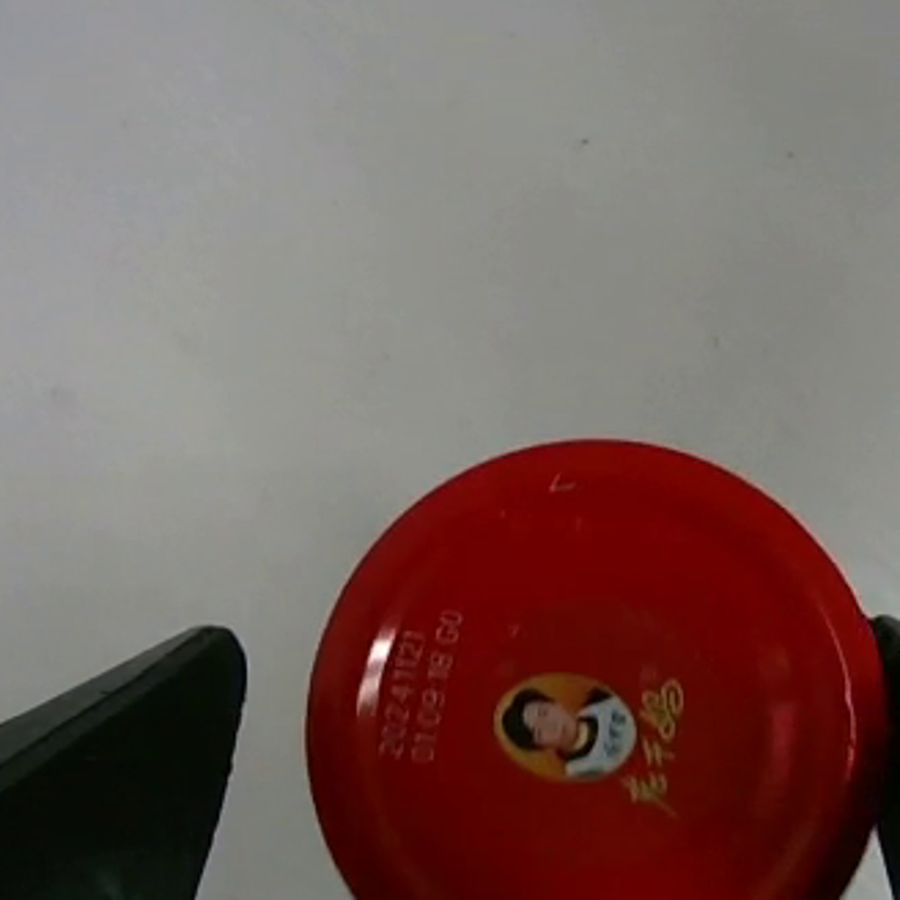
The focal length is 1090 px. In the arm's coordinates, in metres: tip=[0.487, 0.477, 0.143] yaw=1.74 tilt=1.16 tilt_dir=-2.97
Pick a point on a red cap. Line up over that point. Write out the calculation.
Red cap: at (599, 731)
Where the gripper would land: (543, 644)
Offset right in the picture ≈ 0.008 m
Offset up in the picture ≈ -0.014 m
Picture right, in the arm's axes = (cos(yaw), sin(yaw)) = (cos(1.74), sin(1.74)) = (-0.168, 0.986)
Picture up, in the arm's axes = (-sin(yaw), cos(yaw)) = (-0.986, -0.168)
Move = offset right · picture right + offset up · picture up = 0.008 · (-0.168, 0.986) + (-0.014) · (-0.986, -0.168) = (0.012, 0.010) m
New position = tip + move = (0.487, 0.477) + (0.012, 0.010) = (0.499, 0.487) m
Distance to move = √(0.012² + 0.010²) = 0.016 m
Lined up already (within 0.02 m)? 0.016 < 0.02, so yes
